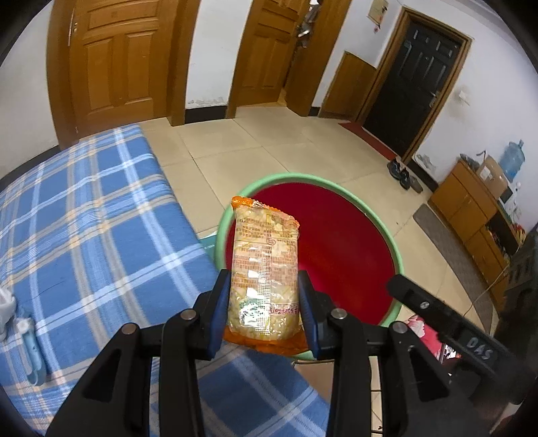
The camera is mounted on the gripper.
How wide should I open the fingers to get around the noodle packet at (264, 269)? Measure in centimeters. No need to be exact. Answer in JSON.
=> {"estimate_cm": 4}
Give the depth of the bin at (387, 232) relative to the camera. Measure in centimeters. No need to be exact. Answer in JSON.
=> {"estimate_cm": 26}
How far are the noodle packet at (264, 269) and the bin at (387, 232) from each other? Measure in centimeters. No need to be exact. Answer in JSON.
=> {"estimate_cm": 23}
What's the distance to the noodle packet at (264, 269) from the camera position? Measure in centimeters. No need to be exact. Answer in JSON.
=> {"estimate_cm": 11}
